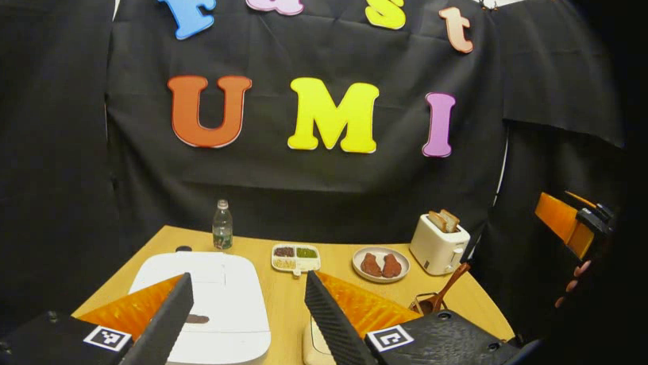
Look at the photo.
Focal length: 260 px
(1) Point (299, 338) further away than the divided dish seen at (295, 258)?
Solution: nope
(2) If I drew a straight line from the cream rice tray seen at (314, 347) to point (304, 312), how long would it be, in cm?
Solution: 16 cm
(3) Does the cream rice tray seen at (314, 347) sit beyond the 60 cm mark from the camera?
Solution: nope
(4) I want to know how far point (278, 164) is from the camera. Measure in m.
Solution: 0.90 m
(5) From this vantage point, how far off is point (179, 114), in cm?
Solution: 78 cm
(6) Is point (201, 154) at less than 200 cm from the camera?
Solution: yep
